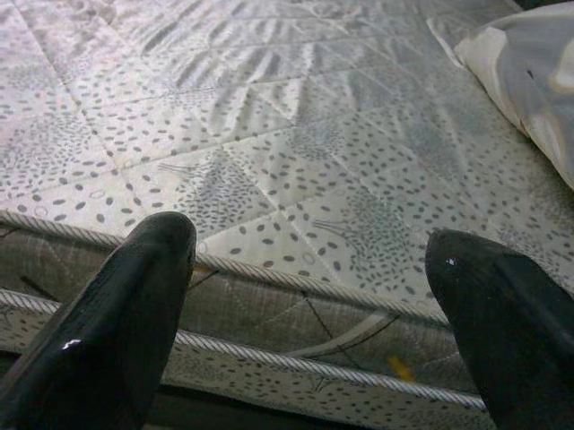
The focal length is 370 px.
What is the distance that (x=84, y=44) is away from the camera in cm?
44.8

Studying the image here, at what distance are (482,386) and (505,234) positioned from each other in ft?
1.100

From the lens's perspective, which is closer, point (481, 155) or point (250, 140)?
point (250, 140)

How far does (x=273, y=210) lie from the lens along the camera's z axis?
1.029 ft

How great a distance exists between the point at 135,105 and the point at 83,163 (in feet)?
0.333

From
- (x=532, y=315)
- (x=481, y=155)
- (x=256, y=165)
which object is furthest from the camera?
(x=481, y=155)

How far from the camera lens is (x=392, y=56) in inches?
24.54

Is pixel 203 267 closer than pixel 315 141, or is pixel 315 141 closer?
pixel 203 267

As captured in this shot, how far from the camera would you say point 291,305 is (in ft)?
0.883

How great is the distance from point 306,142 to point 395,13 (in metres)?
0.597

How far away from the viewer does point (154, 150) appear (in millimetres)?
338

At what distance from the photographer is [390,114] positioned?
47.6 centimetres

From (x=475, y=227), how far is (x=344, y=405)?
0.711ft

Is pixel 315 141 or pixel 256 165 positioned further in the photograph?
pixel 315 141

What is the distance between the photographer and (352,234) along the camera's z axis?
0.312m

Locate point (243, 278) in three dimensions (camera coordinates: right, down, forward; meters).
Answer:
(-0.036, 0.046, 0.268)

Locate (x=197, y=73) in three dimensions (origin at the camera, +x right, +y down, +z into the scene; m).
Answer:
(-0.118, -0.177, 0.451)

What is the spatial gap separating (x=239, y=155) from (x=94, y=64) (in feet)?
0.735

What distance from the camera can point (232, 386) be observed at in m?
0.363

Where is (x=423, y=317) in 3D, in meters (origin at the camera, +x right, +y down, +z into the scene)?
(0.097, 0.076, 0.272)

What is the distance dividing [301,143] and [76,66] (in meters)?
0.272

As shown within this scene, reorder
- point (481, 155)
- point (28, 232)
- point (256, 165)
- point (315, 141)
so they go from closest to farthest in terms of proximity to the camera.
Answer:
point (28, 232)
point (256, 165)
point (315, 141)
point (481, 155)

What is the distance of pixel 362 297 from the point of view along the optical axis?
26.8 centimetres
